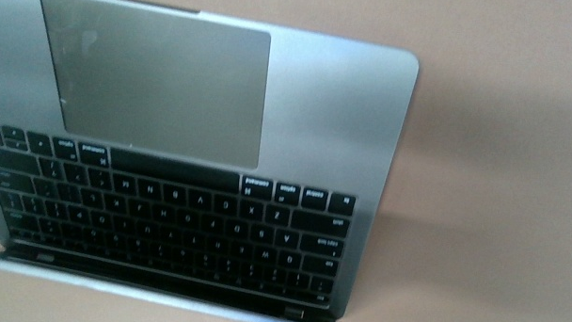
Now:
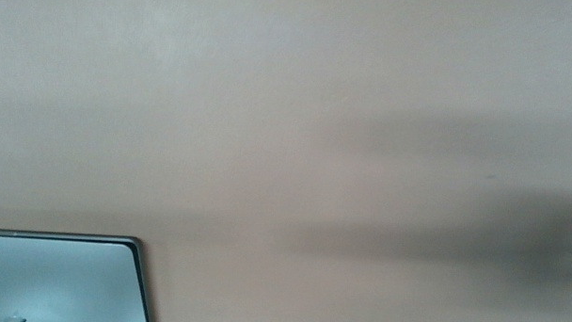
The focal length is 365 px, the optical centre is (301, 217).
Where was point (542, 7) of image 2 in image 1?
out of view
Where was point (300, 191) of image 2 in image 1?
out of view
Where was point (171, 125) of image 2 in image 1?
out of view
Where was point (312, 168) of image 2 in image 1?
out of view
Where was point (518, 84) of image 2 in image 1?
out of view
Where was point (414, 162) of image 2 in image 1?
out of view
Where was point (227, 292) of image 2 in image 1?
[522, 174]
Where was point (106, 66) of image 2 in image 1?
out of view
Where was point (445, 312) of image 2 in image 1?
out of view
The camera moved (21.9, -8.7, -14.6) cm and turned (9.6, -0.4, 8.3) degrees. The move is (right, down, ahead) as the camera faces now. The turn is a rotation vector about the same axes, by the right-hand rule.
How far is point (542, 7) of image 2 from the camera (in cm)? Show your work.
Same point in image 1: out of view, so can't triangulate
Depth: about 27.0 cm
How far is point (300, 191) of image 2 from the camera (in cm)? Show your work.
Same point in image 1: out of view, so can't triangulate
Depth: about 33.5 cm
